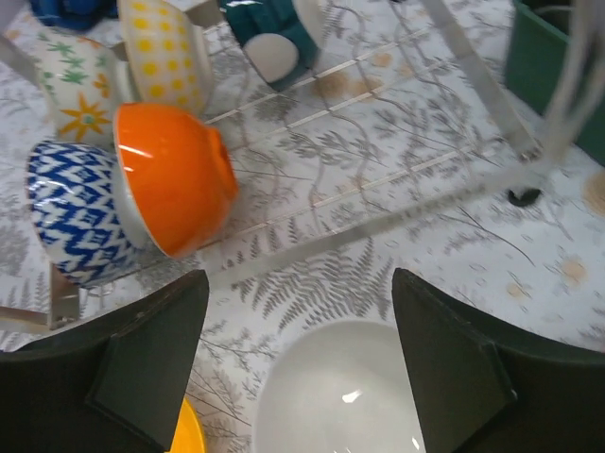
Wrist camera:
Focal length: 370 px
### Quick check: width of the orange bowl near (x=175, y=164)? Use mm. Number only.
70

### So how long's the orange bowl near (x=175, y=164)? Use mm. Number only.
103

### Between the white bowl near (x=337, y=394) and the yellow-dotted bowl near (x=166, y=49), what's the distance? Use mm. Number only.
281

